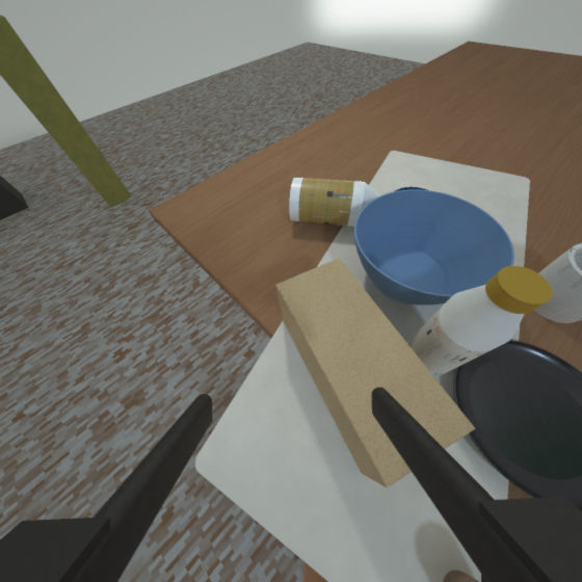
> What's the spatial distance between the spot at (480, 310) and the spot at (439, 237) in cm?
About 20.7 cm
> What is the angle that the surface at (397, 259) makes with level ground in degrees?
About 0°
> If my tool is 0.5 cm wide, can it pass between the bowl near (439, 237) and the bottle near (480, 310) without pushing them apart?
Yes
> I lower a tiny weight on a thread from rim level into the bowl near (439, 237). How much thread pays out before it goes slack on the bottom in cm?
About 7.5 cm
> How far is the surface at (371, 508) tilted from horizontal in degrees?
About 0°
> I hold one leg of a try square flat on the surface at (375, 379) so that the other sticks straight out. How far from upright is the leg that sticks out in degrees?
About 0°
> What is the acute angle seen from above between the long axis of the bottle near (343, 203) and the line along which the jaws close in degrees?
About 13°
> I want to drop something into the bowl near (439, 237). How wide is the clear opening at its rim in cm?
About 16.8 cm
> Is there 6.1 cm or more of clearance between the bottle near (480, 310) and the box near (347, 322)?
No
